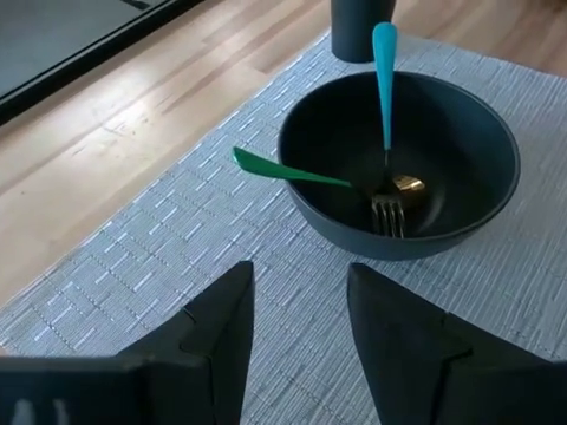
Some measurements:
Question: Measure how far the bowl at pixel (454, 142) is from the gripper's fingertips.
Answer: 22.8 cm

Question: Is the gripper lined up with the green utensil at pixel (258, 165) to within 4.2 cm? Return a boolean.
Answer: True

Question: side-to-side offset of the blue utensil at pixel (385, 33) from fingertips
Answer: Right 7.3 cm

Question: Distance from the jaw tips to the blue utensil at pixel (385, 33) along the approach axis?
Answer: 21.4 cm

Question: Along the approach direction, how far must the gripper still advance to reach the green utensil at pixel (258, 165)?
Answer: 12.1 cm

